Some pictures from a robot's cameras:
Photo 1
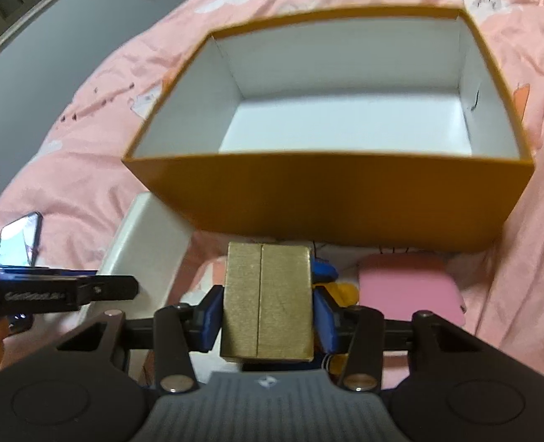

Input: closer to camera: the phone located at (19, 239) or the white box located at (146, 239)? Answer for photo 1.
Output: the white box
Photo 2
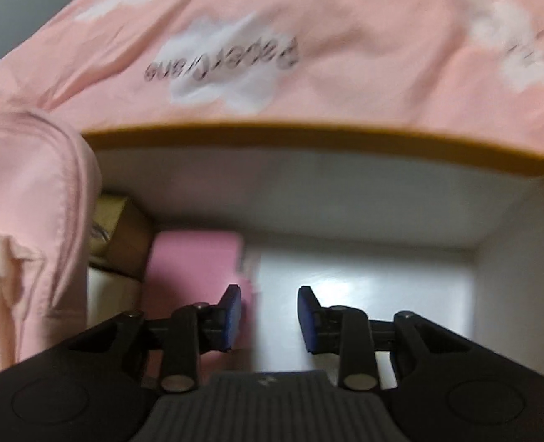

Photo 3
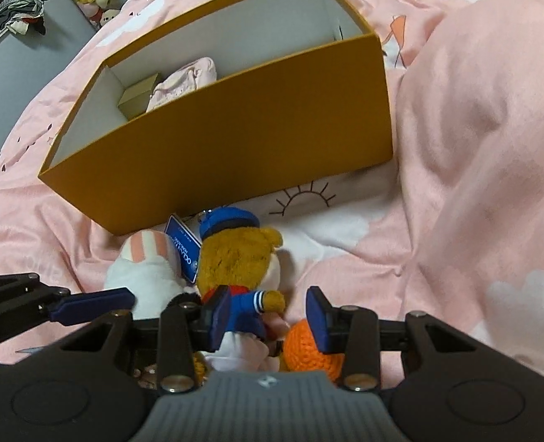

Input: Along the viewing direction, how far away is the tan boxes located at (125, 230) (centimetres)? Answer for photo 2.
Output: 18.2 centimeters
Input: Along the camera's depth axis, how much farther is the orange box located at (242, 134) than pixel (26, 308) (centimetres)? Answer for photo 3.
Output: 8.4 centimeters
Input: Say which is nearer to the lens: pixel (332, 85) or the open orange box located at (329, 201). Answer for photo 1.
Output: the open orange box located at (329, 201)
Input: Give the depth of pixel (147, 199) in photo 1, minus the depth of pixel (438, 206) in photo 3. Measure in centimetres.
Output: 5.9 centimeters
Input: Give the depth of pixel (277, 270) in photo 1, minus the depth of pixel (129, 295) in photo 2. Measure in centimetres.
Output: -5.7 centimeters
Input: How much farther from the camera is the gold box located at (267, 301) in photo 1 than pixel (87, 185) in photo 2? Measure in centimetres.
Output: 5.5 centimeters
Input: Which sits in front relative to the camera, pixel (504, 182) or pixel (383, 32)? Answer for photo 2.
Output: pixel (504, 182)
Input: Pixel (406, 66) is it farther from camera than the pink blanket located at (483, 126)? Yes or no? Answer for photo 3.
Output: yes
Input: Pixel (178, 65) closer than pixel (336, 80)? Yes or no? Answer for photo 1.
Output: no
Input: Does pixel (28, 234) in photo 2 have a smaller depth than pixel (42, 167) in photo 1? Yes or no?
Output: yes
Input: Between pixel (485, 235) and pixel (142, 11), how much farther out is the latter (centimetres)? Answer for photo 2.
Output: 14.4 centimeters
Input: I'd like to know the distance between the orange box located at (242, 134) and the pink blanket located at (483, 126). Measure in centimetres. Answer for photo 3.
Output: 15.5 centimeters
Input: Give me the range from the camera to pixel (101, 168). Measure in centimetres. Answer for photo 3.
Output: 22.3 centimeters
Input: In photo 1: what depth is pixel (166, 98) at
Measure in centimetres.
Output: 28.3 centimeters
